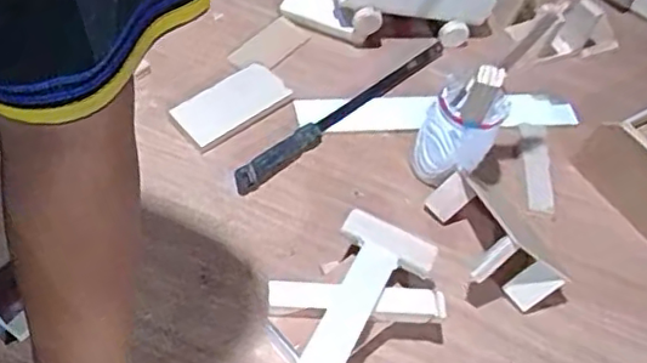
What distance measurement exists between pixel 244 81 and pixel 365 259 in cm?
25.3

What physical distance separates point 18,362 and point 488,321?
40.0cm

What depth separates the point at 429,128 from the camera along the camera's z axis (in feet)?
2.106

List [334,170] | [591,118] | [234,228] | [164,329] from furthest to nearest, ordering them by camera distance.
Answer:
1. [591,118]
2. [334,170]
3. [234,228]
4. [164,329]

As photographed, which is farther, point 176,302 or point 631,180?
point 631,180

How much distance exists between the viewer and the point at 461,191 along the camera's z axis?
641mm

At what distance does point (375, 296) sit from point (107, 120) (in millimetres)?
281

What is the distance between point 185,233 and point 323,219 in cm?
13.0

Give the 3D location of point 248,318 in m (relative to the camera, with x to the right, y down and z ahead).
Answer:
(-0.065, 0.117, 0.574)

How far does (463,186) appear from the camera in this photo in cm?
64.0

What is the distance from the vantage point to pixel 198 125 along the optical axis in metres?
0.676

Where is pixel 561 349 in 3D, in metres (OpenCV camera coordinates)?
(0.199, 0.145, 0.619)

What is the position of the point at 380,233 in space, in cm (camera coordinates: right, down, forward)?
(4.4, 4.4, 57.9)

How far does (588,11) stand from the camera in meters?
0.769

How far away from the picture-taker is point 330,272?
0.606 meters

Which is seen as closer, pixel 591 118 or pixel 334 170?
pixel 334 170

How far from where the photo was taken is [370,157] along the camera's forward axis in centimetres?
70.5

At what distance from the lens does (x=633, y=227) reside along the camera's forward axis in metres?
0.708

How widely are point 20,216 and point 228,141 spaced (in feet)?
1.113

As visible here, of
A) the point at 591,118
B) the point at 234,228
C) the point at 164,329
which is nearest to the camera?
the point at 164,329

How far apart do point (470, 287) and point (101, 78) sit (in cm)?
42.3

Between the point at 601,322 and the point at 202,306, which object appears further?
the point at 601,322

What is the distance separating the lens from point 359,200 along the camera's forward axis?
671 mm
